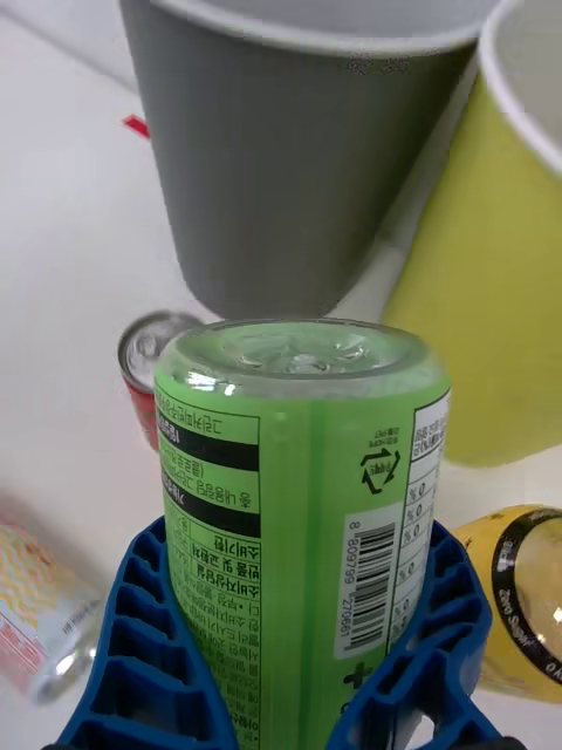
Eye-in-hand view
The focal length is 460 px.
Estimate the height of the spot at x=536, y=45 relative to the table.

21.2 cm

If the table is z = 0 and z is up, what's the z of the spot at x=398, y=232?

2.5 cm

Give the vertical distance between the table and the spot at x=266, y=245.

10.2 cm

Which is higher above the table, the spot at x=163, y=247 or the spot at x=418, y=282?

the spot at x=418, y=282

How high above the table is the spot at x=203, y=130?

17.2 cm

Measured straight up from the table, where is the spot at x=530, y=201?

21.3 cm

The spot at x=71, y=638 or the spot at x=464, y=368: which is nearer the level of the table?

the spot at x=71, y=638

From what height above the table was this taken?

31.3 cm

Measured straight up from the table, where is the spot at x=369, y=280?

0.0 cm

